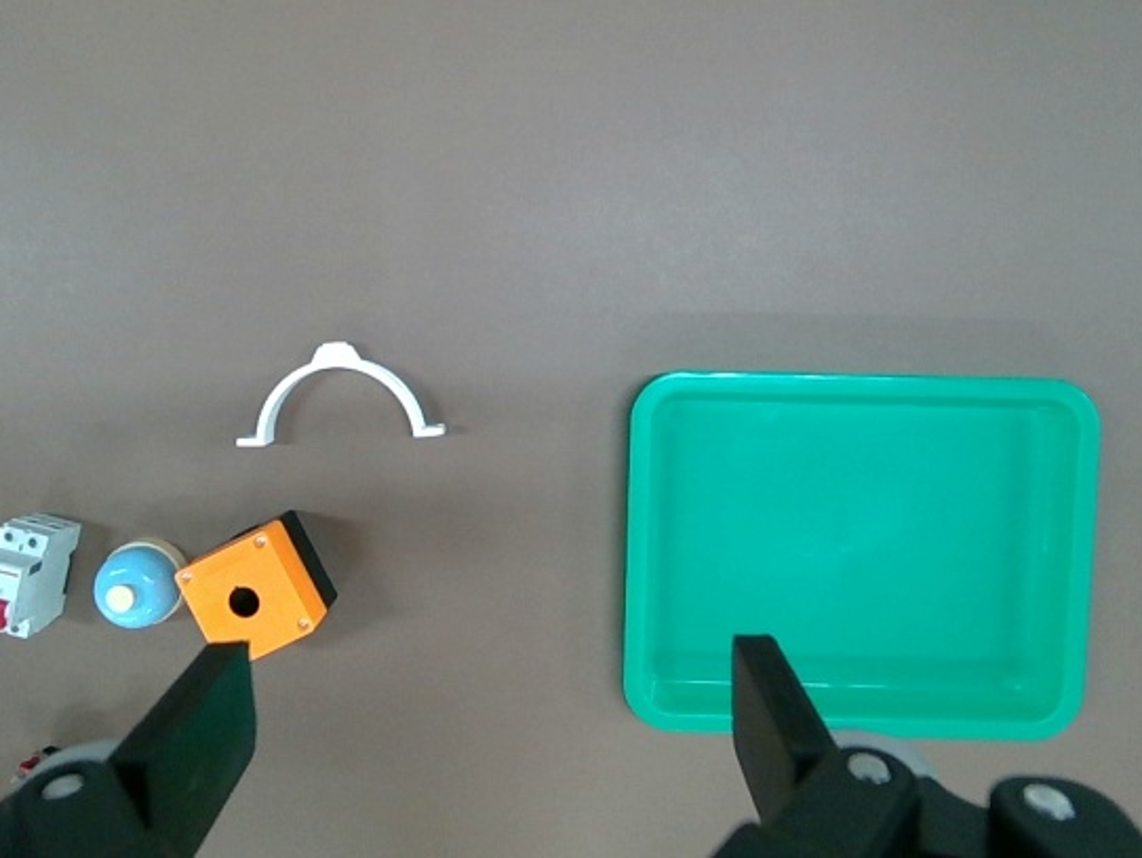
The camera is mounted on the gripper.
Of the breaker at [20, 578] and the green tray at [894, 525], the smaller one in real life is the breaker.
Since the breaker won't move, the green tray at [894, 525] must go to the left in the image to meet it.
